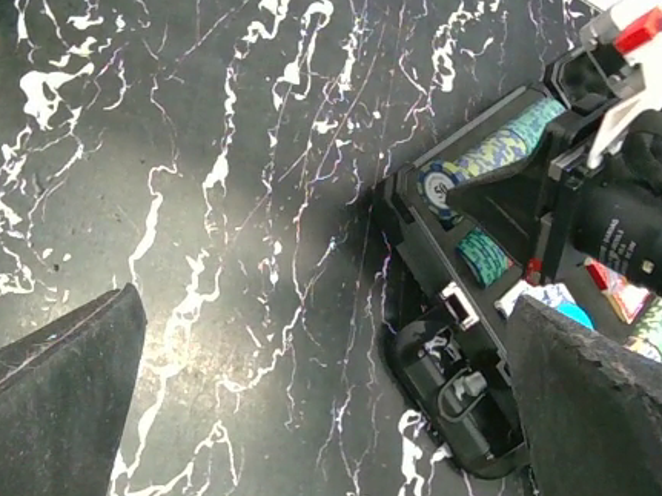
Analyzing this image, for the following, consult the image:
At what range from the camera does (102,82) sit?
1.456 ft

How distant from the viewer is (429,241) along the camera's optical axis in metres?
0.48

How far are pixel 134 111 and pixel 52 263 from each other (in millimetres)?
118

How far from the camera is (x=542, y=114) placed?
1.819 feet

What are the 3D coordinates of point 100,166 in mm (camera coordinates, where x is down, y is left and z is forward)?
(-53, 150, 431)

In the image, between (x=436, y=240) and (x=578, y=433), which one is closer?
(x=578, y=433)

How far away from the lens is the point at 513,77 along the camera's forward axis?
0.65 meters

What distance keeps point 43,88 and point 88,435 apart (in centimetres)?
36.4

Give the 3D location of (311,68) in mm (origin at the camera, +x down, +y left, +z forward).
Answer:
(-145, 16, 530)

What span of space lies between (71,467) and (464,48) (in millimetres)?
584

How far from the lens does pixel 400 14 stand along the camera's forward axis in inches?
23.35

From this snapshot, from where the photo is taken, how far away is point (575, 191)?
325 mm

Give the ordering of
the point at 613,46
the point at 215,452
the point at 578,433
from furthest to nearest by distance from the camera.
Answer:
1. the point at 215,452
2. the point at 613,46
3. the point at 578,433

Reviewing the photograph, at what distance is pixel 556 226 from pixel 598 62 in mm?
86

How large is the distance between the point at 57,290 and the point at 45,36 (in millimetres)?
171

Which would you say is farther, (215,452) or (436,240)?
(436,240)

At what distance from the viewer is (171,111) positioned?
46.3cm

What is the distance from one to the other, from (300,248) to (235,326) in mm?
77

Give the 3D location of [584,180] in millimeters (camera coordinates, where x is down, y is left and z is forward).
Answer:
(-34, -125, 327)

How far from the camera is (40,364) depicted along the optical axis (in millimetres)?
100

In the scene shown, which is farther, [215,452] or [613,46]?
[215,452]

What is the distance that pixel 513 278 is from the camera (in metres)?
0.51

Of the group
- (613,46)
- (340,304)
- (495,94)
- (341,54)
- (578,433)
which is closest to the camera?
(578,433)
